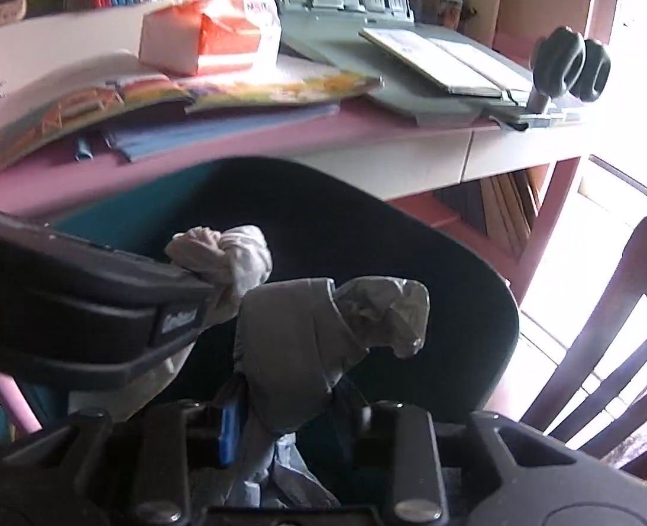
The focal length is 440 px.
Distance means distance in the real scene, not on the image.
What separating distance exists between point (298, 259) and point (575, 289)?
1.67m

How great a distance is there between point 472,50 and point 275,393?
2.274 feet

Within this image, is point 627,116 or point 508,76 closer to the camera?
point 508,76

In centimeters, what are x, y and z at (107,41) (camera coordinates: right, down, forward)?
(-29.2, -31.3, 50.3)

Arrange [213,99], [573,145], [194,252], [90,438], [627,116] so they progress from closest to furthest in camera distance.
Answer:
[90,438] → [194,252] → [213,99] → [573,145] → [627,116]

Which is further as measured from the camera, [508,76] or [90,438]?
[508,76]

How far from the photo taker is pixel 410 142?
442mm

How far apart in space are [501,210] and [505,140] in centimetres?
68.0

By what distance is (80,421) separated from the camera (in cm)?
7.7

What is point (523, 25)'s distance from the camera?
941 millimetres

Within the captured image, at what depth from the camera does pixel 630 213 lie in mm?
2235

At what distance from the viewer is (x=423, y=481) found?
0.06m

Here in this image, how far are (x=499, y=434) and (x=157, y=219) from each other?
251mm

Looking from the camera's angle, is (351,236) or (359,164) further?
(359,164)

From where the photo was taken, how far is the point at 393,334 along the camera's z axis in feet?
0.42

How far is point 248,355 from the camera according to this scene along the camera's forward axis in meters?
0.13

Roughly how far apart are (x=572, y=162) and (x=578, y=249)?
1156 mm

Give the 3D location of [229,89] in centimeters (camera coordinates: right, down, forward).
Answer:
(-7.9, -14.9, 35.1)

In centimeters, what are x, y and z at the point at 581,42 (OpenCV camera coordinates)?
(28.8, -24.4, 38.0)

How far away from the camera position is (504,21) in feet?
3.17

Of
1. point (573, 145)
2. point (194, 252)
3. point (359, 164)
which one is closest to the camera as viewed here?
point (194, 252)

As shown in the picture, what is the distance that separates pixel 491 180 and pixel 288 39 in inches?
32.33

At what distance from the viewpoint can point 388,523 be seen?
0.05 metres
